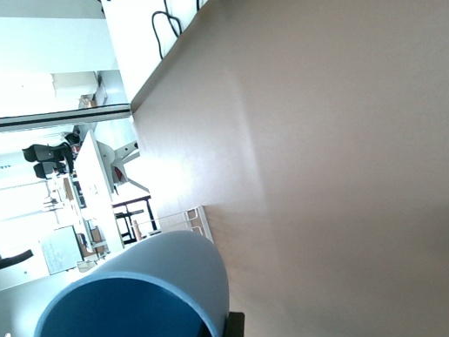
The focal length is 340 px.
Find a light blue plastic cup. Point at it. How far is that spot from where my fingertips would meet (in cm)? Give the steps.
Where the fingertips would meet: at (226, 333), depth ≈ 16.4 cm
Light blue plastic cup: at (144, 305), depth ≈ 21.7 cm
Ahead = object depth - fingertip depth = 21.7 - 16.4 = 5.3 cm
Right of the fingertips ≈ -5.6 cm
Down from the fingertips ≈ 0.2 cm
Total distance = √(ahead² + right² + down²) = √(5.3² + (-5.6)² + 0.2²) = 7.7 cm
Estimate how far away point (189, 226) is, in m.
1.036
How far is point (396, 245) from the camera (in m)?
0.427
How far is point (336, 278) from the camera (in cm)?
54.1
